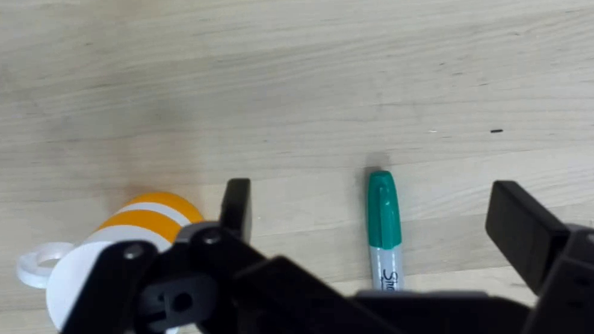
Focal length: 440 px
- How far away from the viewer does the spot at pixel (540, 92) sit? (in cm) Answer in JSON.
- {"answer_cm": 28.6}
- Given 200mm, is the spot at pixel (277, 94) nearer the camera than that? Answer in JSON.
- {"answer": false}
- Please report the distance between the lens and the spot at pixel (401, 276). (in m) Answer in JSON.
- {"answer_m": 0.313}
